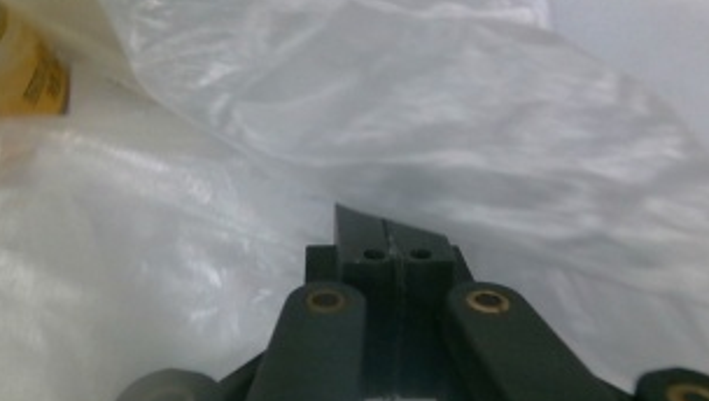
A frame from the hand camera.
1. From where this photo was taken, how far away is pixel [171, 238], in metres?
approximately 0.161 m
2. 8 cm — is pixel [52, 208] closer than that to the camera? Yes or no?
no
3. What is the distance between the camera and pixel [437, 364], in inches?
approximately 3.2 in
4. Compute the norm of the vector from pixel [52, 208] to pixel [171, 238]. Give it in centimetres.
approximately 4.6 cm
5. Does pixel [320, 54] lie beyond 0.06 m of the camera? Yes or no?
yes
